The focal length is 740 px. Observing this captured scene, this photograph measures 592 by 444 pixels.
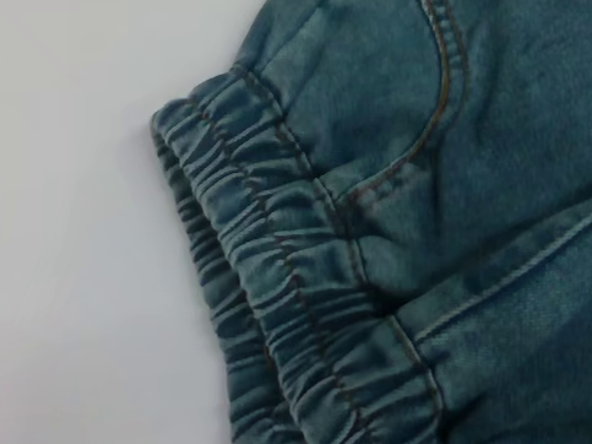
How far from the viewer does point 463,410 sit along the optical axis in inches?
8.95

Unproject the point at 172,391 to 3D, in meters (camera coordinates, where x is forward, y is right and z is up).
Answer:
(0.244, -0.040, -0.055)

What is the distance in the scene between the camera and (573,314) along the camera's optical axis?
0.228 meters

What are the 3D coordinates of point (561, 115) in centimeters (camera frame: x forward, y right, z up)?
(25.8, 9.2, 3.7)

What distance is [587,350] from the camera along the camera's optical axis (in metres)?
0.228

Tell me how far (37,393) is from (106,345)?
0.089 feet

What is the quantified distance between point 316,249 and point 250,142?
4.7cm

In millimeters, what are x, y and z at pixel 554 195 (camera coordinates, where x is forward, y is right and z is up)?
(252, 87, 9)

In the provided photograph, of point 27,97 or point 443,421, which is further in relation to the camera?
point 27,97

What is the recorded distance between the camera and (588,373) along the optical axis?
227 millimetres

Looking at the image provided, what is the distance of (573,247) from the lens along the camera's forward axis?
0.752 feet

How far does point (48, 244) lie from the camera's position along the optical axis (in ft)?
0.871

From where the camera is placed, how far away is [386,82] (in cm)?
26.6

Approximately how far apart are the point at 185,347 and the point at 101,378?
0.097 ft

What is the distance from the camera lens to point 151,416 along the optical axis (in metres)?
0.242

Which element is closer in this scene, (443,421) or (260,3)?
(443,421)

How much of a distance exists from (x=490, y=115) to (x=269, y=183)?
8.1cm

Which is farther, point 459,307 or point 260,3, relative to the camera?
point 260,3

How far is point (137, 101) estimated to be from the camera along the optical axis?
0.278m

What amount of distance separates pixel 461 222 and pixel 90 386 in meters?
0.134

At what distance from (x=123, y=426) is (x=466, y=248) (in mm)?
126
